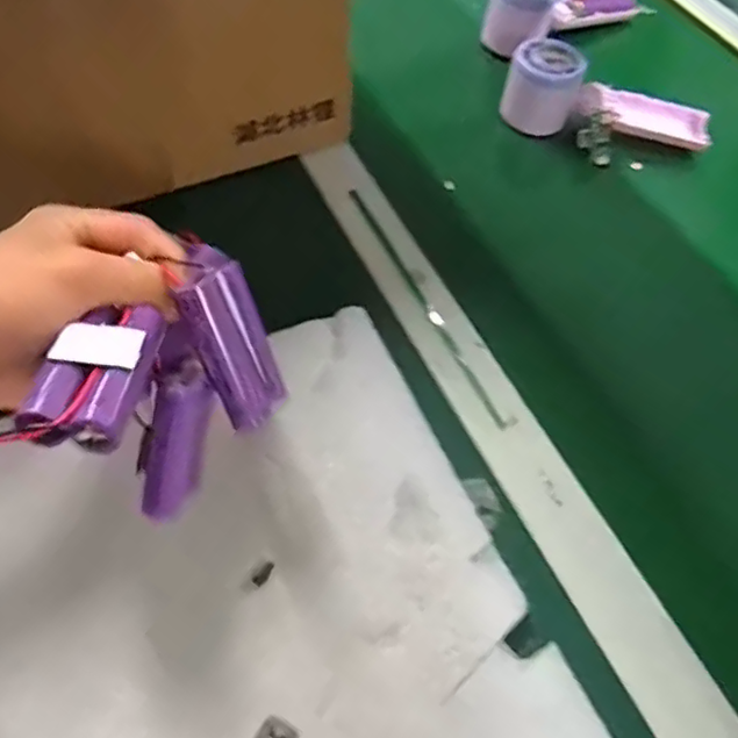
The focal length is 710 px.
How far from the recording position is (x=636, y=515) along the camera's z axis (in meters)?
0.557

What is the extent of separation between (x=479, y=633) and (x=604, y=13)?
1.958 ft

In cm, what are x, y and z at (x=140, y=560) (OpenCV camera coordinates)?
(-11.2, 9.4, 34.9)

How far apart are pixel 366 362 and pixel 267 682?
189mm

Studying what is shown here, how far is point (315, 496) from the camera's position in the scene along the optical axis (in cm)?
37.6

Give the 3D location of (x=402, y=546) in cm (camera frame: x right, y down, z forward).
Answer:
(1.7, 9.1, 36.5)

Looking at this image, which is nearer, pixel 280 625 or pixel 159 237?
pixel 159 237

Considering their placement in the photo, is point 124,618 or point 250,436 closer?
point 124,618

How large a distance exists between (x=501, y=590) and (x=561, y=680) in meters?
0.048

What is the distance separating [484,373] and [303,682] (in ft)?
0.694

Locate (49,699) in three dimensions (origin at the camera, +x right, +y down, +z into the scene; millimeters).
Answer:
(-140, 144, 310)

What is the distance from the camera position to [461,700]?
0.325 meters

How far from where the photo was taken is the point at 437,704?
323 mm

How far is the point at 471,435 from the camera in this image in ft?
1.375

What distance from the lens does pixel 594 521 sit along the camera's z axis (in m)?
0.384

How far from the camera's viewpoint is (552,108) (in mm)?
579

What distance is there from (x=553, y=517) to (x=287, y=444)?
15.2cm

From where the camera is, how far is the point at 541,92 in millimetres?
567

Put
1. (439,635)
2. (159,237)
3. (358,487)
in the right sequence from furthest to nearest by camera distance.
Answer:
(358,487), (439,635), (159,237)

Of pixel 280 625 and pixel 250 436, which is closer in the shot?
pixel 280 625

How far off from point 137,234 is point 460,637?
0.236 meters

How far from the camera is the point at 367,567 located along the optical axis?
35.8 cm

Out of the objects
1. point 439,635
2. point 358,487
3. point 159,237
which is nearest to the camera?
point 159,237
